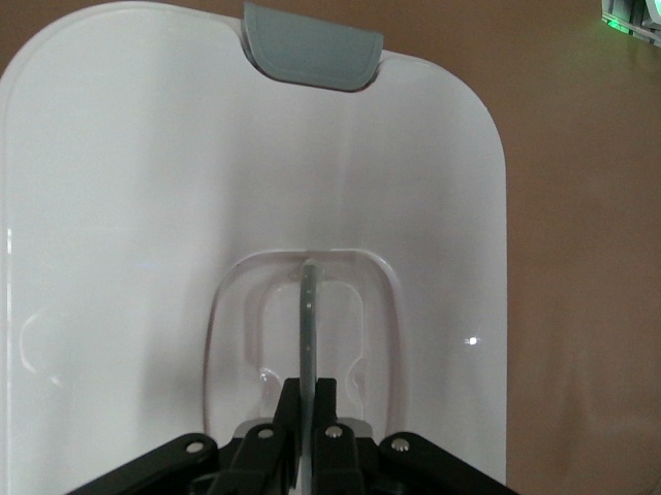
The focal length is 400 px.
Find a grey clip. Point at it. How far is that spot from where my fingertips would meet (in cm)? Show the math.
Where the fingertips would meet: at (308, 403), depth ~ 16.4 cm
Grey clip: at (310, 47), depth ~ 19.3 cm
Ahead = object depth - fingertip depth = 19.3 - 16.4 = 2.9 cm
Right of the fingertips ~ -0.1 cm
Down from the fingertips ~ -16.1 cm
Total distance = sqrt(ahead**2 + right**2 + down**2) = sqrt(2.9**2 + (-0.1)**2 + (-16.1)**2) = 16.4 cm
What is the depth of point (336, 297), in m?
0.21
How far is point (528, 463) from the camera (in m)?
0.49
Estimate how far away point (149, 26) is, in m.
0.17
